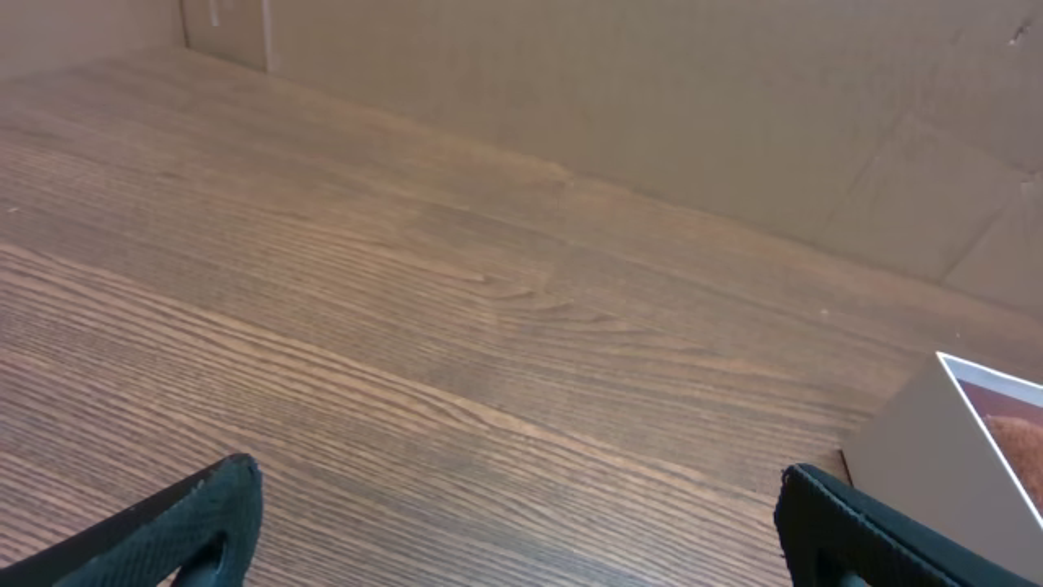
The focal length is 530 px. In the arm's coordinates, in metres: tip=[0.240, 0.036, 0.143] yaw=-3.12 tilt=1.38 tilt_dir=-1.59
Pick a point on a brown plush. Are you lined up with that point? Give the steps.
Brown plush: at (1016, 432)
Spot straight below the gripper: below the picture
Error right in the picture ~ 0.275 m
Error up in the picture ~ 0.116 m
Picture right, in the arm's axes = (cos(yaw), sin(yaw)) = (cos(-3.12), sin(-3.12)) = (-1.000, -0.022)
Picture up, in the arm's axes = (-sin(yaw), cos(yaw)) = (0.022, -1.000)
Move = error right * picture right + error up * picture up = 0.275 * (-1.000, -0.022) + 0.116 * (0.022, -1.000) = (-0.272, -0.122) m
Target = tip + move = (0.240, 0.036) + (-0.272, -0.122) = (-0.032, -0.086) m
Length of the move = sqrt((-0.272)**2 + (-0.122)**2) = 0.298 m
Lined up (within 0.02 m)? 0.298 >= 0.02, so no
